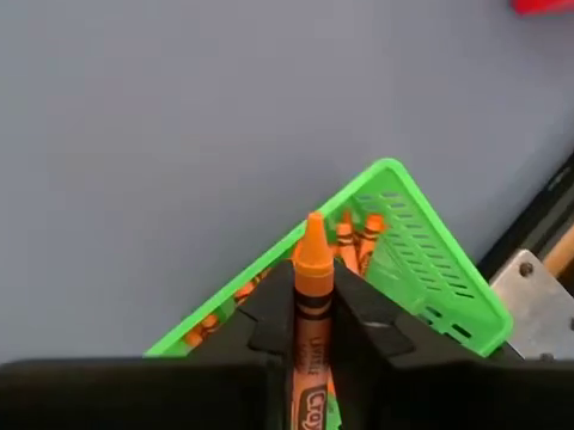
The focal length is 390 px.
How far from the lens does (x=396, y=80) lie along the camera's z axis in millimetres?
234

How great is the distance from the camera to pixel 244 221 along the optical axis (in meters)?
0.227

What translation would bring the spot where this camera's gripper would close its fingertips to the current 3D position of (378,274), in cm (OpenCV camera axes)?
(5.0, 1.9, 13.4)

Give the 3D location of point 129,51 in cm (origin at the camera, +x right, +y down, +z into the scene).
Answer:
(-8.5, -8.8, 20.5)

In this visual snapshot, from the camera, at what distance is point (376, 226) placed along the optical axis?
218 mm

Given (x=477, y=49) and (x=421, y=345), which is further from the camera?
(x=477, y=49)

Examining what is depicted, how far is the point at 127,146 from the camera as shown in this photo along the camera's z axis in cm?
21.0

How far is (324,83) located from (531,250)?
0.165m

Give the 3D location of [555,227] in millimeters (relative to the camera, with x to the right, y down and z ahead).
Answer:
(169, 8, 248)

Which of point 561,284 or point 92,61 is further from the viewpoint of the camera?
point 561,284

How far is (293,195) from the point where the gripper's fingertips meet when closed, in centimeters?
12.4

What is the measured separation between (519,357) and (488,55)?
17.7cm

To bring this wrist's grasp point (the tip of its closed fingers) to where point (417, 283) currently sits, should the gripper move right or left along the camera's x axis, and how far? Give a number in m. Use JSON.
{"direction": "right", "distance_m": 0.074}

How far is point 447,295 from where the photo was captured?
22.5 centimetres

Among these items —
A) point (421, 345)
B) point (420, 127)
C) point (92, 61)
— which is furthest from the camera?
point (420, 127)

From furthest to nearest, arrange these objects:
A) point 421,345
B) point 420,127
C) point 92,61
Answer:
point 420,127
point 92,61
point 421,345

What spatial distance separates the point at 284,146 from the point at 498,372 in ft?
0.648

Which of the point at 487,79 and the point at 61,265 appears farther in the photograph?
the point at 487,79

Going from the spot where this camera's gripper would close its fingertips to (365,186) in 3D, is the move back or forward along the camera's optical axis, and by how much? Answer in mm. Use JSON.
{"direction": "forward", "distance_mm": 96}

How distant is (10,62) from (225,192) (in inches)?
5.15

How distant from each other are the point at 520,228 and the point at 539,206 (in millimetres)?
20

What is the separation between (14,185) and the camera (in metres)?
0.202

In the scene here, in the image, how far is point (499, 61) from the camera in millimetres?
244

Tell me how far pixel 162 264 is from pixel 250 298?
0.157 meters

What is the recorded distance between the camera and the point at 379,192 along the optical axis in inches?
8.02

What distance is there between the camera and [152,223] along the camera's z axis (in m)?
0.217

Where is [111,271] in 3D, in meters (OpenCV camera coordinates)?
(-0.100, 0.032, 0.216)
